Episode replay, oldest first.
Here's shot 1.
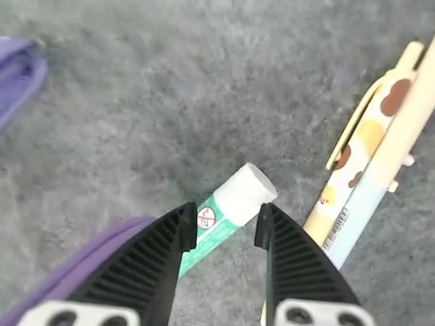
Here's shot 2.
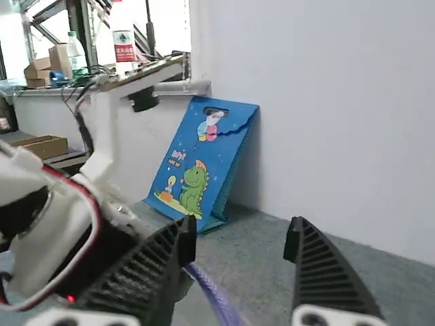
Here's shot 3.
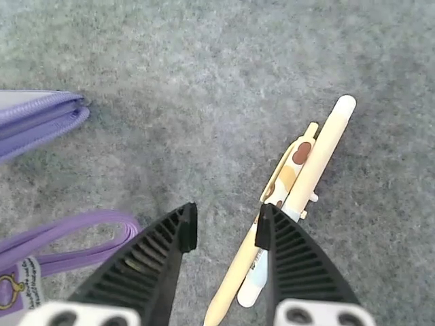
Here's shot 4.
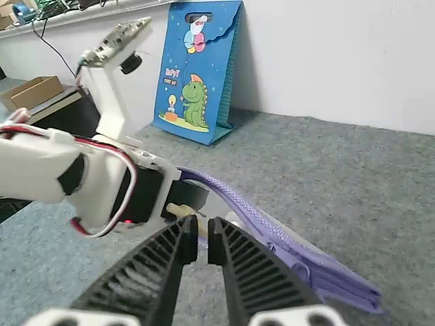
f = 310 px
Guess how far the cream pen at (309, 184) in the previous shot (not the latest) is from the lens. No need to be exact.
around 0.18 meters
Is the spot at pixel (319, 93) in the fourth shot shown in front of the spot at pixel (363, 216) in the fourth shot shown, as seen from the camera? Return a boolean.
false
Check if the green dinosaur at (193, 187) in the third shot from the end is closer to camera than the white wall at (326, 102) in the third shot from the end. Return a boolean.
false
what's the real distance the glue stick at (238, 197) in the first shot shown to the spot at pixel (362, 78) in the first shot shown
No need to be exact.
around 0.07 meters
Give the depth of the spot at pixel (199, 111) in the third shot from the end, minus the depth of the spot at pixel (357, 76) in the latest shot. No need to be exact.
0.18 meters
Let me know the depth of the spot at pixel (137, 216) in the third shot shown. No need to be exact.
around 0.20 meters
